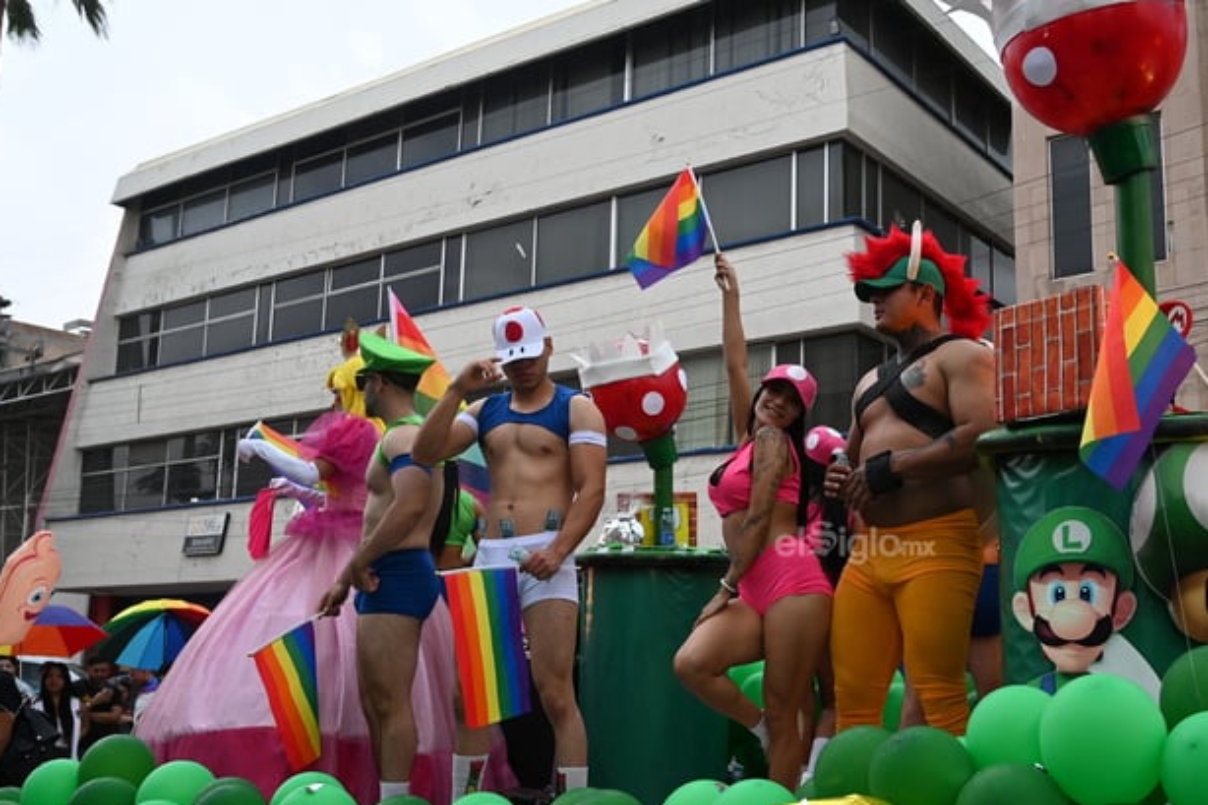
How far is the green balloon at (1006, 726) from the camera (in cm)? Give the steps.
Edge pixels: (962, 738), (1039, 737)
Physical size ≈ 15.3 cm
Size in pixels = √((1039 − 962)² + (738 − 737)²) = 77 px
Focal length ≈ 1230 px
Distance from the camera = focal length × physical size / size in pixels = 1230 × 15.3 / 77 = 244.4 cm
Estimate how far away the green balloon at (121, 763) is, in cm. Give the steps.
Edge pixels: (78, 761), (156, 762)
Physical size ≈ 24.8 cm
Size in pixels = √((156 − 78)² + (762 − 761)²) = 78 px
Distance from the camera = focal length × physical size / size in pixels = 1230 × 24.8 / 78 = 391.1 cm
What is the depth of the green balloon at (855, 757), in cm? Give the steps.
Edge pixels: (810, 794), (891, 733)
Physical size ≈ 20.4 cm
Size in pixels = √((891 − 810)² + (794 − 733)²) = 101 px
Distance from the camera = focal length × physical size / size in pixels = 1230 × 20.4 / 101 = 248.4 cm
